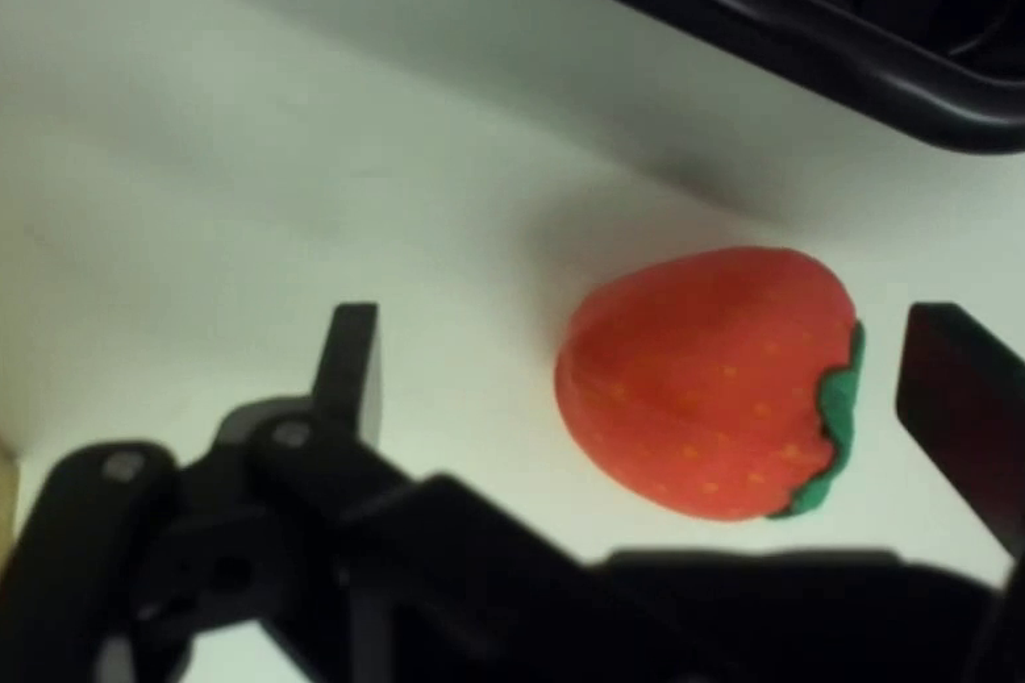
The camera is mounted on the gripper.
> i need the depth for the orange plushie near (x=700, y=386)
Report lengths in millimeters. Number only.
162
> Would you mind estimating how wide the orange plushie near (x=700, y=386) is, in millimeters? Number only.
51
